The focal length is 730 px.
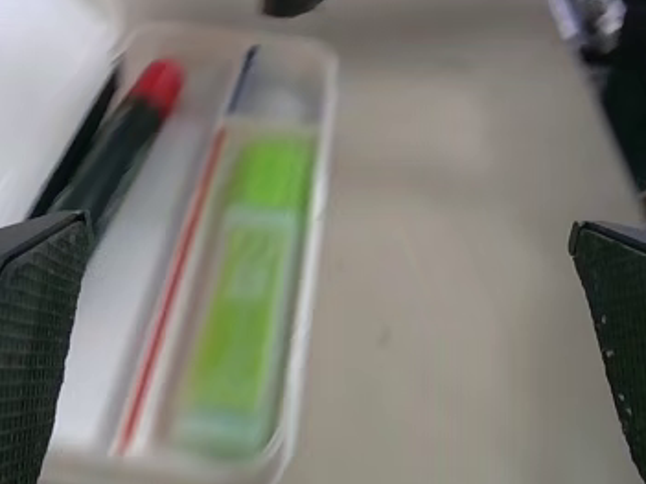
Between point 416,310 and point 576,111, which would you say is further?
point 576,111

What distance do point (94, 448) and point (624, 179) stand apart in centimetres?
22.3

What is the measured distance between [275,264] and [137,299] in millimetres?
43

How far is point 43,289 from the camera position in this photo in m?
0.08

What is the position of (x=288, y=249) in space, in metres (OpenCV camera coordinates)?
(-0.012, 0.002, 0.231)

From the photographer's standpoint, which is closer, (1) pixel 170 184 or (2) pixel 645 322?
(2) pixel 645 322

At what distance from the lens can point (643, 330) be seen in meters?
0.09

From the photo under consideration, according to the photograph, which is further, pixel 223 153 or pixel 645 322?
pixel 223 153

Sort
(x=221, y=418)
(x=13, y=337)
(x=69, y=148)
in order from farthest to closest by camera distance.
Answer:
1. (x=69, y=148)
2. (x=221, y=418)
3. (x=13, y=337)

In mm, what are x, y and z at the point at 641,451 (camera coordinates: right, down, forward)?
(37, 24, 87)

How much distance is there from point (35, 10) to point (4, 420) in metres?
0.23

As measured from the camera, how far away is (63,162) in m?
0.24

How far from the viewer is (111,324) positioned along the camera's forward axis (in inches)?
8.18

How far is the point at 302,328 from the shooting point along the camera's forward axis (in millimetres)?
213

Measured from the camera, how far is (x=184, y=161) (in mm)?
262

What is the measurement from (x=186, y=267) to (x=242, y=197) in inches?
1.35

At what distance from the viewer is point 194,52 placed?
0.30 m

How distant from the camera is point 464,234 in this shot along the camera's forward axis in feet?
0.84

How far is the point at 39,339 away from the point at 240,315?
0.13 metres

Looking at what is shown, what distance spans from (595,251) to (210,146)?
18.7cm

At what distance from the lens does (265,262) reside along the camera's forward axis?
22.8 centimetres

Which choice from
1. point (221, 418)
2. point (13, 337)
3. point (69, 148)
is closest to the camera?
point (13, 337)

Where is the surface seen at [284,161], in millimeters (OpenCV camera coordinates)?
(-14, -29, 258)
